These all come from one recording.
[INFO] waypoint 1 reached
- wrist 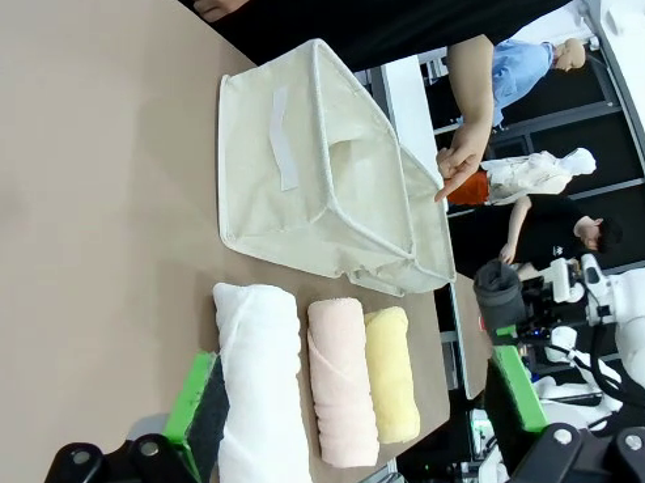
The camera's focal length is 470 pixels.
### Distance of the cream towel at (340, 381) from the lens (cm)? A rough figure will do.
55

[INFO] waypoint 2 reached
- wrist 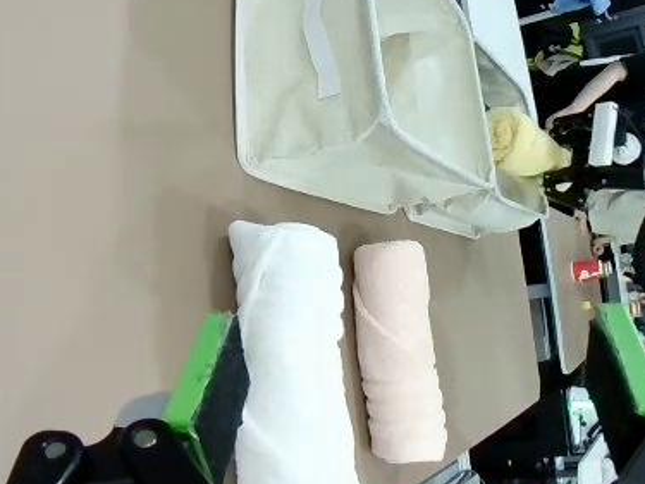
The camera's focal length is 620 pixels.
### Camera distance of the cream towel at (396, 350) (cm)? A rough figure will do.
55

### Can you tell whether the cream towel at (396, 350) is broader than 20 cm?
nope

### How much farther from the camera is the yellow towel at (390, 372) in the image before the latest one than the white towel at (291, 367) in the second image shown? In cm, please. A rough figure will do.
31

